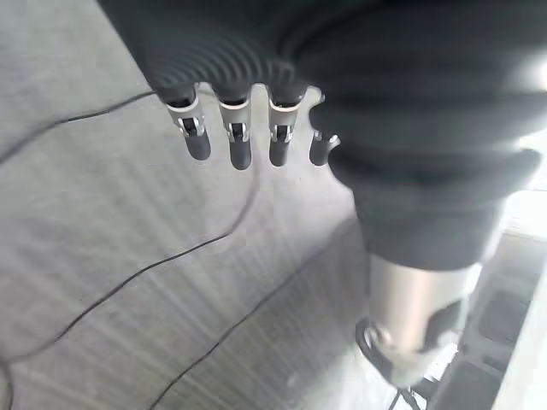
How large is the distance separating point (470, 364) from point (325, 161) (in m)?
1.064

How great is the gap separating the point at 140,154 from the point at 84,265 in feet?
0.912

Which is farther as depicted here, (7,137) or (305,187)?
(305,187)

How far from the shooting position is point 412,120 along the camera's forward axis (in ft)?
0.152

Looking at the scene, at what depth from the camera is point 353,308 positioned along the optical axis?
1604 millimetres

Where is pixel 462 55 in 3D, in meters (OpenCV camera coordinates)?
(0.027, -0.024, 0.040)

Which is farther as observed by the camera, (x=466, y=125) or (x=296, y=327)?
(x=296, y=327)

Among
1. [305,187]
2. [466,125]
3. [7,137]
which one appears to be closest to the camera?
[466,125]

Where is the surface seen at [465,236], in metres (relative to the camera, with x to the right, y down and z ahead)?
(0.039, 0.004, 0.057)

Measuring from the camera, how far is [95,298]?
2.050 feet

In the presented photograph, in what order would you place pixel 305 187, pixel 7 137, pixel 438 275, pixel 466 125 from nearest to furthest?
pixel 466 125, pixel 438 275, pixel 7 137, pixel 305 187

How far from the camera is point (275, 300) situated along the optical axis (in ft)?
3.540

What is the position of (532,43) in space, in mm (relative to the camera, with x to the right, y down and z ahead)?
(36, -25, 37)

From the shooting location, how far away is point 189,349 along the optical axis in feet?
2.765

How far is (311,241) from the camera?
1.146 meters

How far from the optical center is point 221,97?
9.3 centimetres

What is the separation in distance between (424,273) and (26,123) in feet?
2.181

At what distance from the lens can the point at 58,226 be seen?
0.546 m

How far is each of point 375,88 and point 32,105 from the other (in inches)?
25.67

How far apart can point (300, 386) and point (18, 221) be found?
138.8 centimetres

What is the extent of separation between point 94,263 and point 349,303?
1.315m

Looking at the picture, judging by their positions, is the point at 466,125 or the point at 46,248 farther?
the point at 46,248

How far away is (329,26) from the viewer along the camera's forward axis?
0.150 feet
